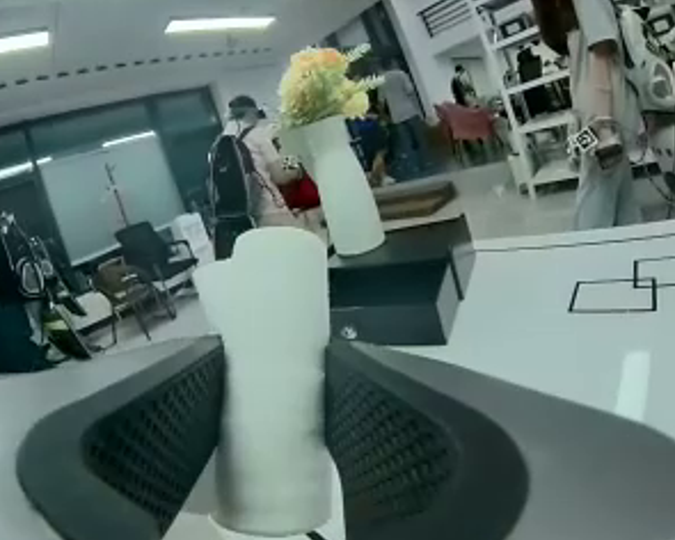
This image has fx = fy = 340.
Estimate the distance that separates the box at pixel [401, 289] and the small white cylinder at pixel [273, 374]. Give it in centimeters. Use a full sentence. The actual distance between the box at pixel [401, 289] and the small white cylinder at pixel [273, 374] is close to 44.5 centimeters.
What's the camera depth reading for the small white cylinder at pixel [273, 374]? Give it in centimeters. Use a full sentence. The range from the camera to the small white cylinder at pixel [273, 374] is 10.6 centimeters.
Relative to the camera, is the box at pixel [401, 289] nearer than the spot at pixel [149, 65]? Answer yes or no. yes
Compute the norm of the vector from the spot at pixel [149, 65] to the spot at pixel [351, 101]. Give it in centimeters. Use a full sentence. Between the spot at pixel [149, 65] and the spot at pixel [351, 101], the distance is 438.6 centimeters.
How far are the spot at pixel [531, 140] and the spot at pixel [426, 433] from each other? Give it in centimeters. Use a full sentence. From the spot at pixel [531, 140] to the spot at pixel [426, 433] it is 405.3 centimeters.
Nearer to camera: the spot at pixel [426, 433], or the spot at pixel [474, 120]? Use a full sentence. From the camera's viewpoint, the closer of the spot at pixel [426, 433] and the spot at pixel [474, 120] is the spot at pixel [426, 433].
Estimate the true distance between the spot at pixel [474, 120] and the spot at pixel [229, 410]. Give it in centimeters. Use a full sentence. The segment joining the spot at pixel [474, 120] and the spot at pixel [229, 410] has a length of 511.1 centimeters.
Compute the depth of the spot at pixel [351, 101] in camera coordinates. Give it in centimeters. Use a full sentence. The spot at pixel [351, 101] has a depth from the camera of 53.2 centimeters.
